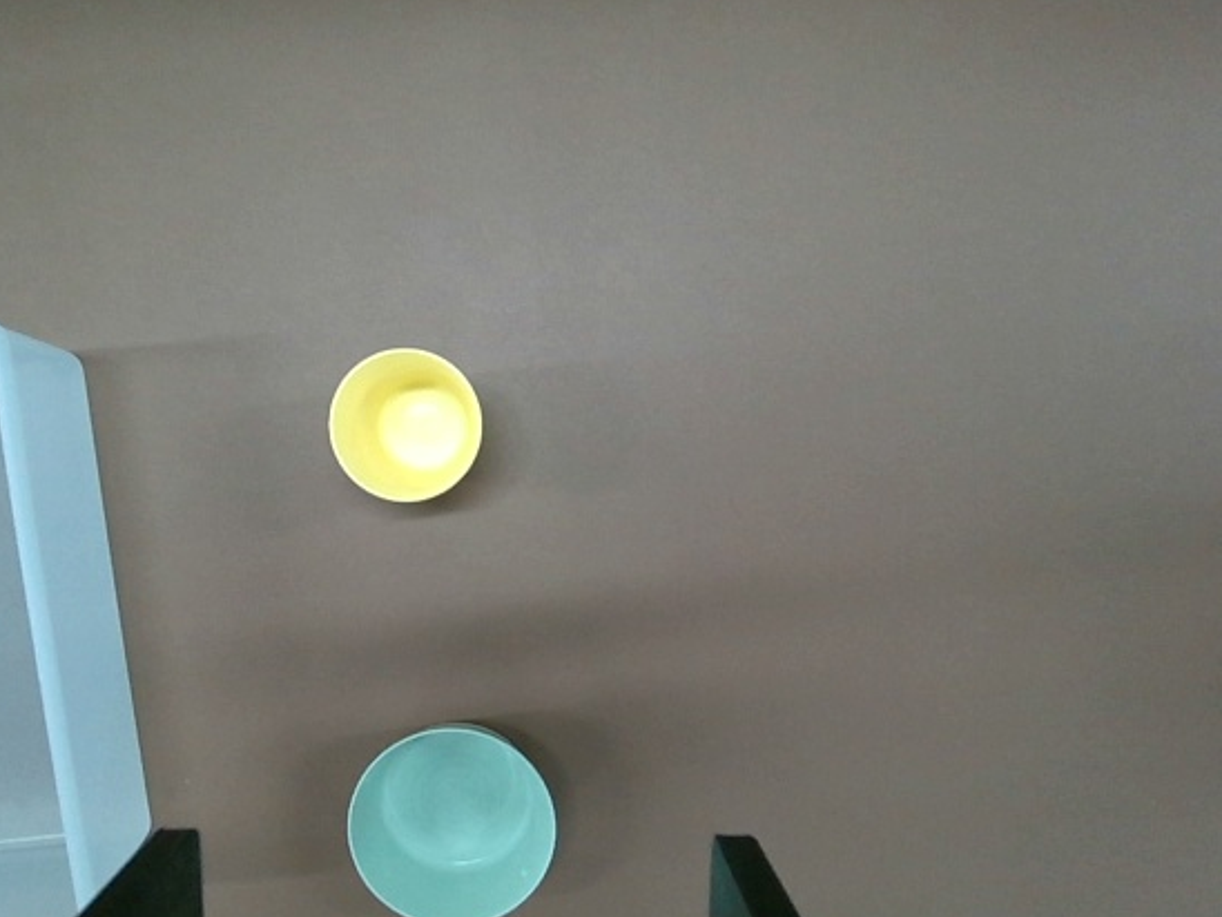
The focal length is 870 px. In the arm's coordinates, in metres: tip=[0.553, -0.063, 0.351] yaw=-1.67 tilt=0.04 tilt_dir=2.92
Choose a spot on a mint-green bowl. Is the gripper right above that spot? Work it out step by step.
Mint-green bowl: pixel (451, 806)
Where the gripper would land: (501, 549)
Gap right in the picture ≈ -0.034 m
Gap up in the picture ≈ -0.156 m
Picture right, in the arm's axes = (cos(yaw), sin(yaw)) = (cos(-1.67), sin(-1.67)) = (-0.099, -0.995)
Picture up, in the arm's axes = (-sin(yaw), cos(yaw)) = (0.995, -0.099)
Move = gap right × picture right + gap up × picture up = -0.034 × (-0.099, -0.995) + (-0.156) × (0.995, -0.099) = (-0.152, 0.049) m
Target = tip + move = (0.553, -0.063) + (-0.152, 0.049) = (0.401, -0.014) m
Length of the move = √((-0.152)² + 0.049²) = 0.160 m
Lined up (within 0.02 m)? 0.160 ≥ 0.02, so no
